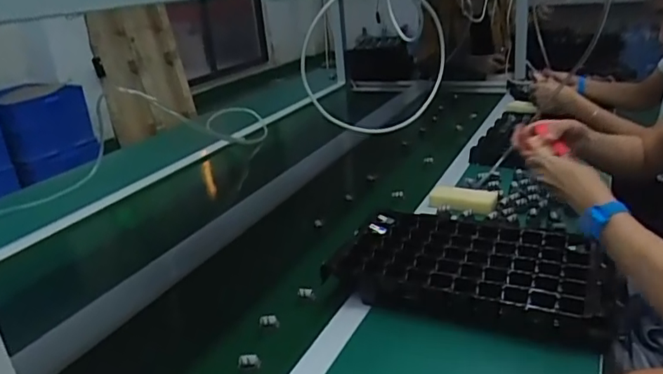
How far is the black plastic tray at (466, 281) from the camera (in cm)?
78.0
